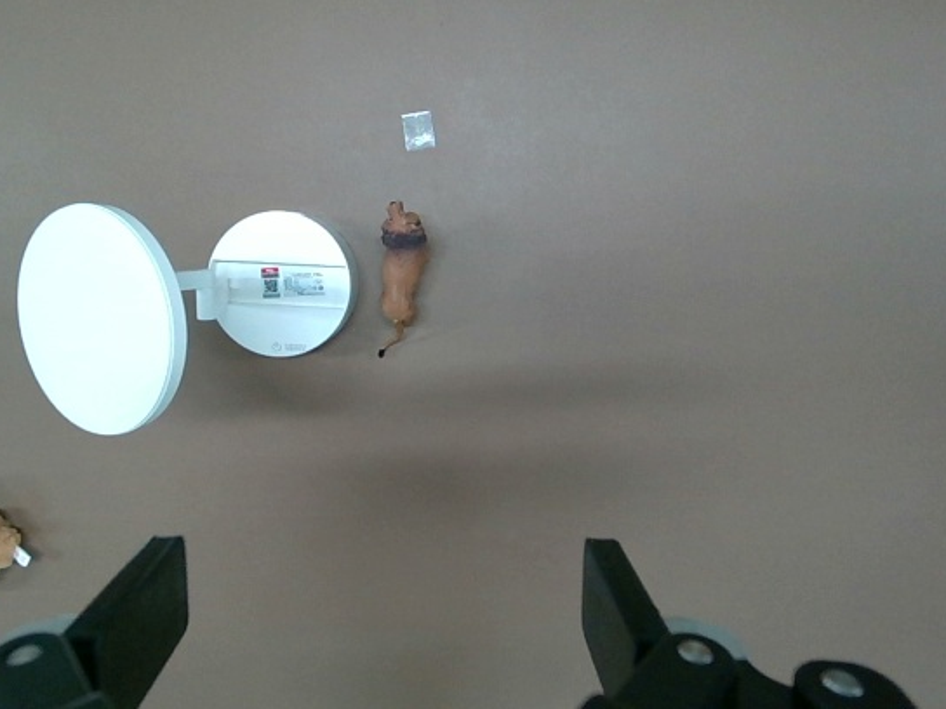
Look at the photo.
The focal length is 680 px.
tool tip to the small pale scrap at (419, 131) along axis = 16.0 in
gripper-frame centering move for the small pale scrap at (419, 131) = right by 0.1 in, up by 6.5 in
